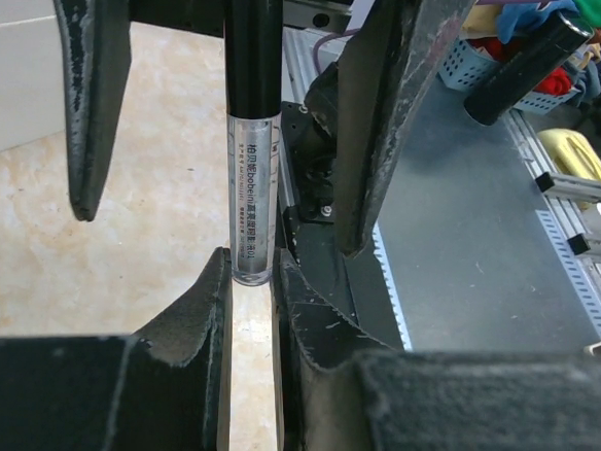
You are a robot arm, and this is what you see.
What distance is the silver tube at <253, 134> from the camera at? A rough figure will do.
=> Close to 0.11m.
